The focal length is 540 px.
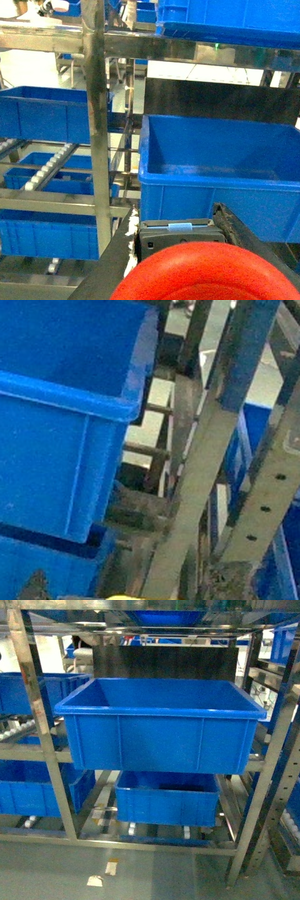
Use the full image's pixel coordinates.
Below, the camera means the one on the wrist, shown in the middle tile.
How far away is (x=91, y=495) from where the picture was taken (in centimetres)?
51.4

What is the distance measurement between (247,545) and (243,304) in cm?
31.6

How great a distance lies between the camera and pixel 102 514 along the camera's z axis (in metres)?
0.56

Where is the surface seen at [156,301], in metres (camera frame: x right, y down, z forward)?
(0.007, -0.213, 0.800)

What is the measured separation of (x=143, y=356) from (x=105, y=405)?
0.15 meters

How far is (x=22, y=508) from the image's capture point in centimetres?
52.5

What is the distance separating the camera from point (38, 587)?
0.08 m

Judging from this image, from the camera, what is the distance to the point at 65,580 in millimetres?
898

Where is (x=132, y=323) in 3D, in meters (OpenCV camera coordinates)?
(-0.026, -0.182, 0.795)

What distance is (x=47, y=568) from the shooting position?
0.89 metres

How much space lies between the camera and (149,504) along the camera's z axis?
0.67 meters

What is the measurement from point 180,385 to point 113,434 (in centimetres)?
75.7

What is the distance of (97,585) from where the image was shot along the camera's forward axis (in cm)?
94.4

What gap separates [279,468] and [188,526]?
4.83 inches

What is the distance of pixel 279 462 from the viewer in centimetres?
63.6

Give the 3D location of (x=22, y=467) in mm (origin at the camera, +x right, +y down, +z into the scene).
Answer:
(-119, 16, 499)
